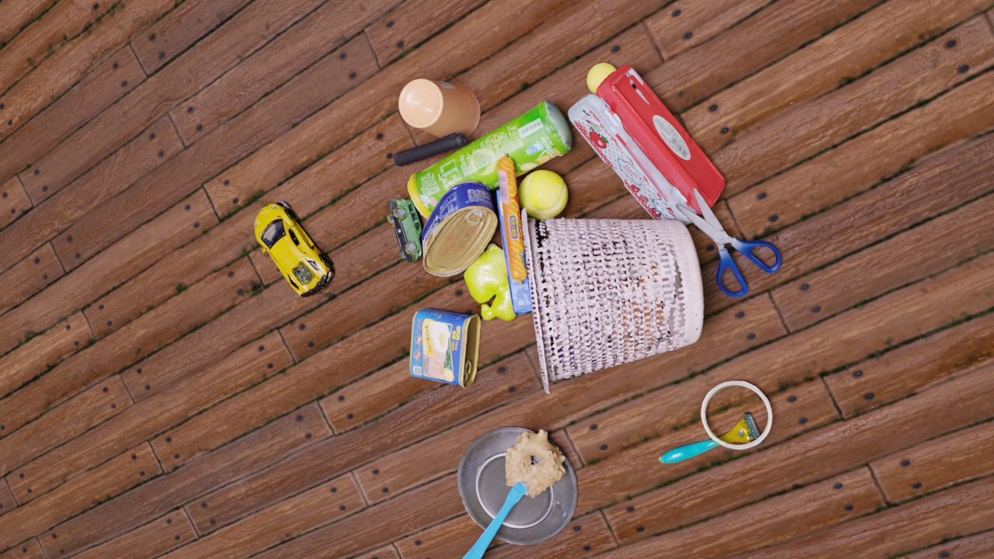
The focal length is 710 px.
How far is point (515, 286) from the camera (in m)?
0.91
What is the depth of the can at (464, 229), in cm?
93.9
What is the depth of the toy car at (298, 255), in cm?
105.6
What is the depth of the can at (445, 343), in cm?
100.1
